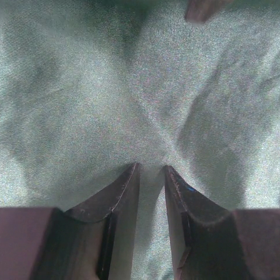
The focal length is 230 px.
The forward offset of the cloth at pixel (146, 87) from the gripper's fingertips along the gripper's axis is 33mm.
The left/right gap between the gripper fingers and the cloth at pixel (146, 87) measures 3mm to the left.
